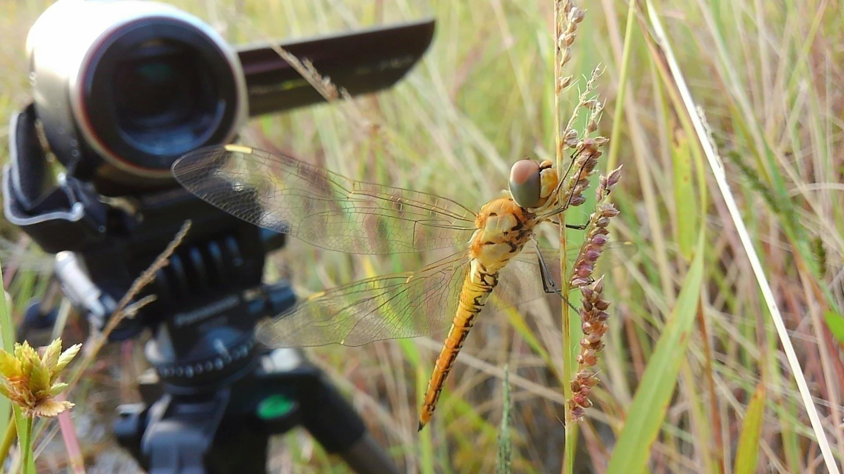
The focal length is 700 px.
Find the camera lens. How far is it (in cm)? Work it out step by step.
Pixel: (158, 95)
Edges: (91, 131), (228, 58)
Size in pixels = sqrt((228 - 91)^2 + (131 - 58)^2) = 155 px
Real size ≈ 4.3 cm
Depth = focal length * real size / size in pixels = 700 * 4.3 / 155 = 19.4 cm
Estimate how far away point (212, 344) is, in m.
0.210
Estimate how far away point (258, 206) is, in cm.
19.0
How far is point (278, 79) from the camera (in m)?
0.224
